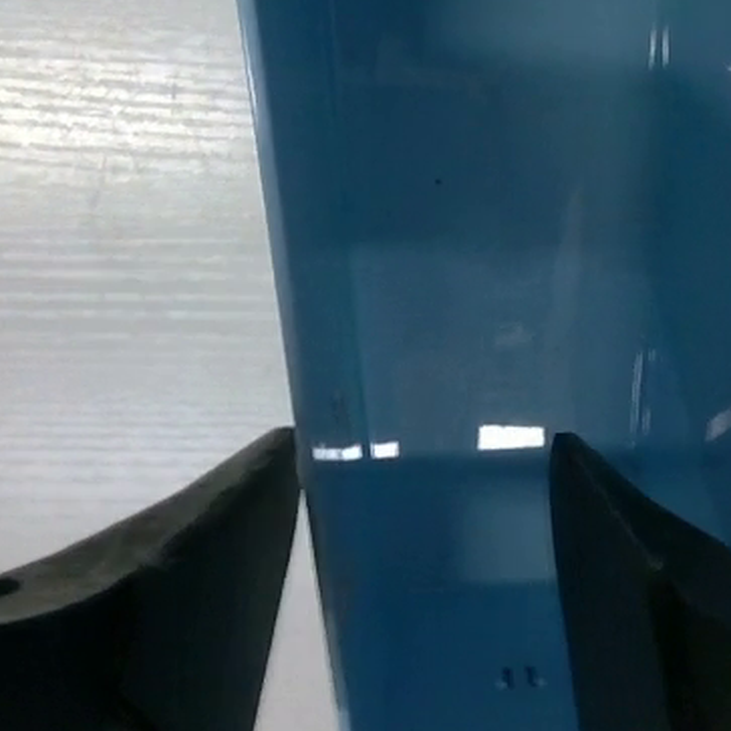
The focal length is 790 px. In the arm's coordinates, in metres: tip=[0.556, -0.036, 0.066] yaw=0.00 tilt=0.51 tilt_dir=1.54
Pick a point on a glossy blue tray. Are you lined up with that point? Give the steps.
Glossy blue tray: at (536, 81)
Where the gripper would land: (427, 361)
Offset right in the image ≈ 0.024 m
Offset up in the image ≈ 0.064 m
Image right, in the arm's axes = (cos(yaw), sin(yaw)) = (cos(0.00), sin(0.00)) = (1.000, 0.000)
Image up, in the arm's axes = (-sin(yaw), cos(yaw)) = (0.000, 1.000)
Move = offset right × image right + offset up × image up = 0.024 × (1.000, 0.000) + 0.064 × (0.000, 1.000) = (0.024, 0.064) m
New position = tip + move = (0.556, -0.036) + (0.024, 0.064) = (0.580, 0.028) m
Length of the move = √(0.024² + 0.064²) = 0.068 m
Lined up (within 0.02 m)? 0.068 ≥ 0.02, so no
